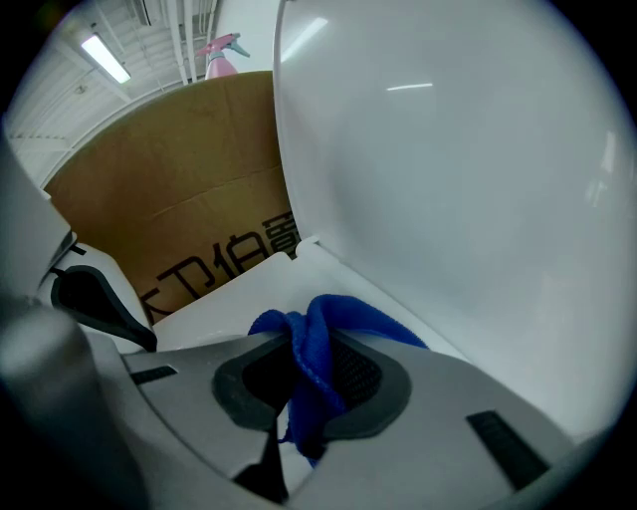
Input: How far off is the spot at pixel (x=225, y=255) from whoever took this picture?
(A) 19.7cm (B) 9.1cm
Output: (A)
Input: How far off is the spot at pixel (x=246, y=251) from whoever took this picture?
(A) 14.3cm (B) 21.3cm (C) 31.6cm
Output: (B)
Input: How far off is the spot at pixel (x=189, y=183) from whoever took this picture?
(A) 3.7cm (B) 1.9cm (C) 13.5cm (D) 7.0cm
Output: (C)
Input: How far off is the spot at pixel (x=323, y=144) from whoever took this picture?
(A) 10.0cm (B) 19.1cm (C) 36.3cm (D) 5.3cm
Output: (A)
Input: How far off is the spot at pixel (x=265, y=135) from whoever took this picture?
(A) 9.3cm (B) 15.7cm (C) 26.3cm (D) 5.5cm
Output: (B)
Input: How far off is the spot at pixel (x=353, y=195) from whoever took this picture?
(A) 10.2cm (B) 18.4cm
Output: (A)
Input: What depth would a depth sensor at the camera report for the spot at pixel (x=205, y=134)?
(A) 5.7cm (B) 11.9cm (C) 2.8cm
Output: (B)
